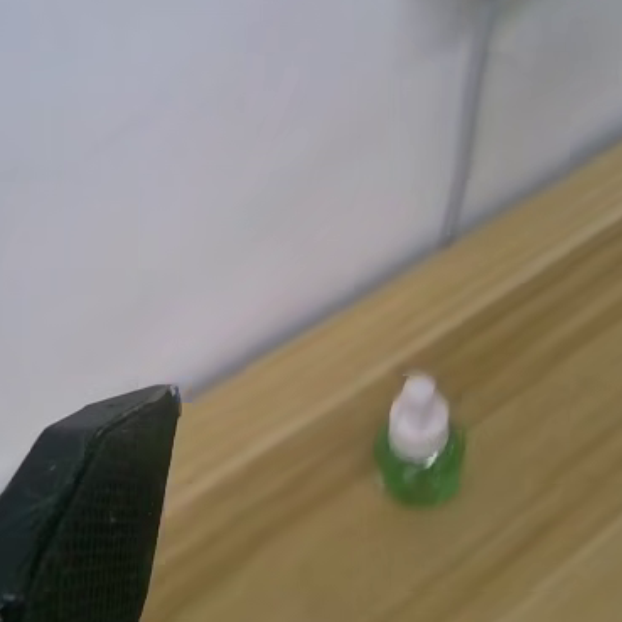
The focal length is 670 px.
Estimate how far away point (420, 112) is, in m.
0.338
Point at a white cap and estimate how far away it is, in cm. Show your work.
Location: (418, 428)
Endpoints: (390, 418), (447, 418)
Size in pixels = 447 − 390 = 57 px
Real size ≈ 2.5 cm
Depth = focal length × real size ÷ size in pixels = 670 × 2.5 ÷ 57 = 29.4 cm
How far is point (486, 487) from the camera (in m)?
0.330
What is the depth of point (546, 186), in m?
0.466
